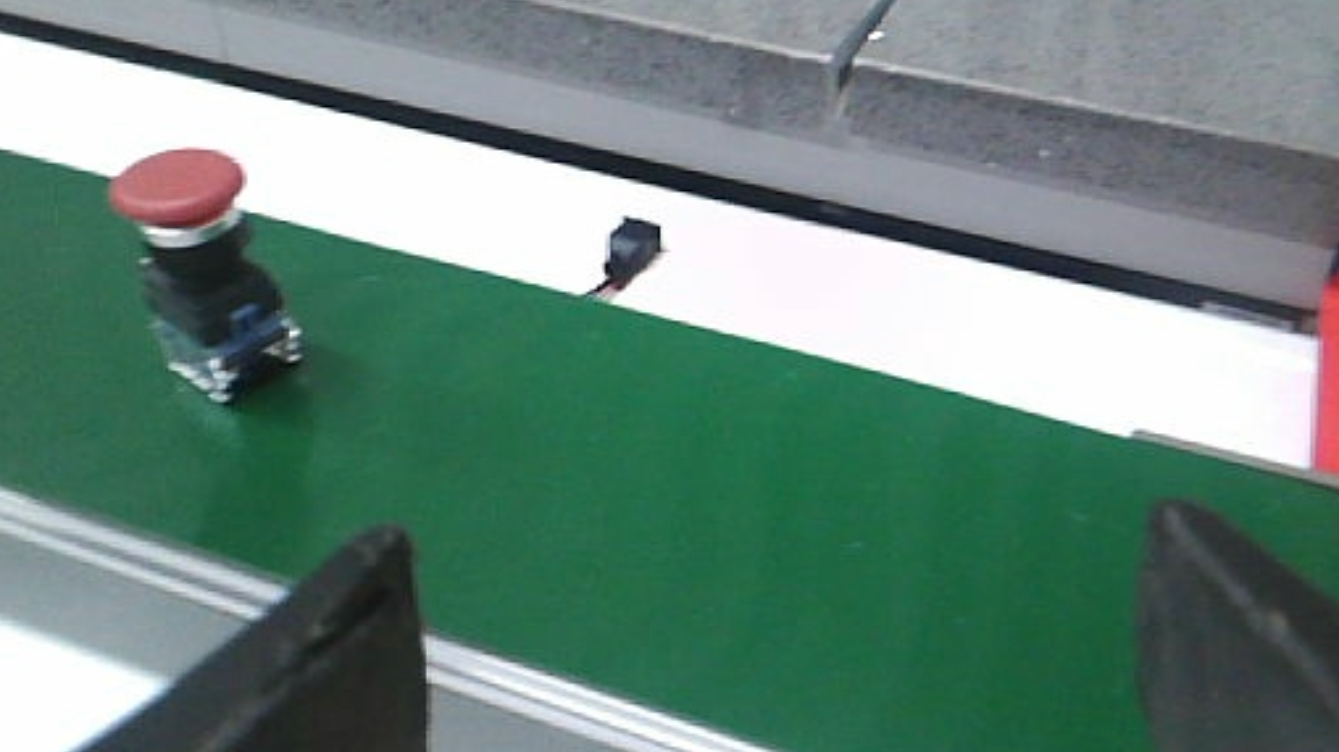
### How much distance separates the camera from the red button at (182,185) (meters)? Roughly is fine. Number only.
0.40

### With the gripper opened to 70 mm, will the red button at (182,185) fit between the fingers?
Yes.

